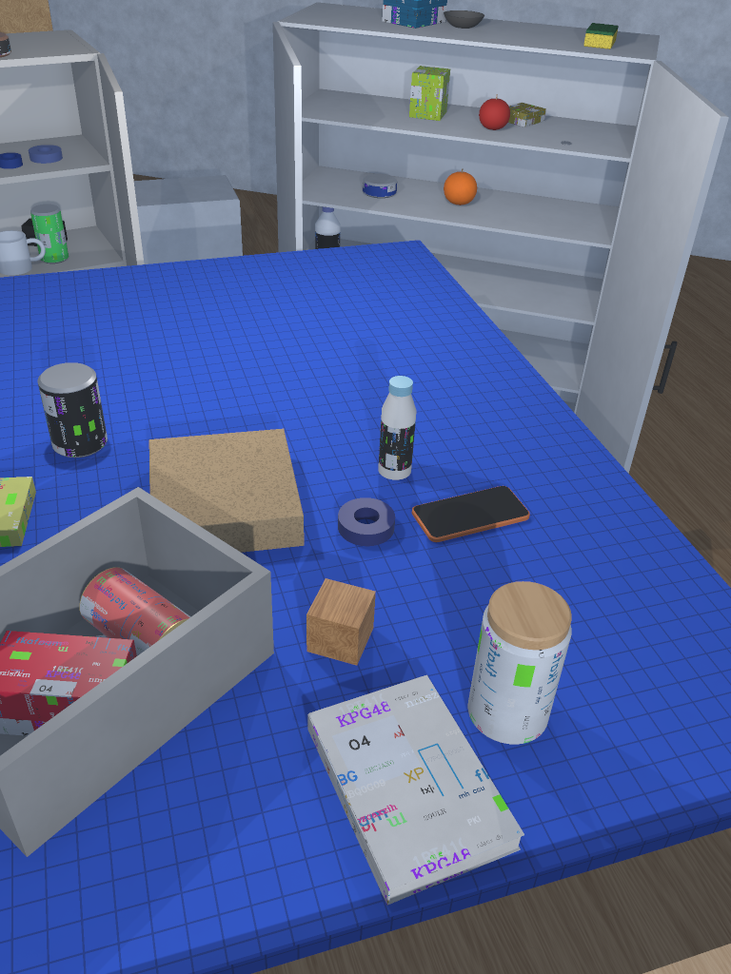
- Can you estimate how far the box at (51, 674) is from the phone at (469, 514), in inches? Tell me briefly.
- The distance is about 21.2 inches.
- Compute the depth of the phone at (469, 514) in camera coordinates. Measure in inches. Tell me briefly.
- Somewhere near 43.7 inches.
- Quick one: depth of the box at (51, 674), in inches? Tell me briefly.
- Close to 31.8 inches.
- Which is the closer of the two, the bottle at (397, 430) or the spot at (218, 660)? Tell me briefly.
- The spot at (218, 660), by the look of it.
- Compute the depth of the spot at (333, 253) in camera coordinates. Measure in inches. Tell me briefly.
- Estimated at 69.0 inches.
